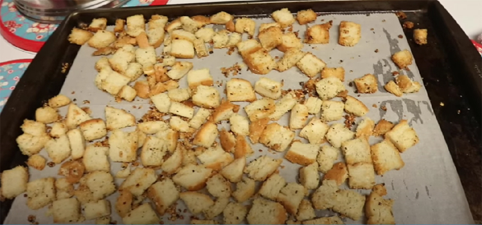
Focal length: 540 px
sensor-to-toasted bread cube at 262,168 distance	47 cm
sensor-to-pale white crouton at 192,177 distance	46 cm
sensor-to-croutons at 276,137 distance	48 cm
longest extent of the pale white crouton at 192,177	3 cm
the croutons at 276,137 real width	3 cm
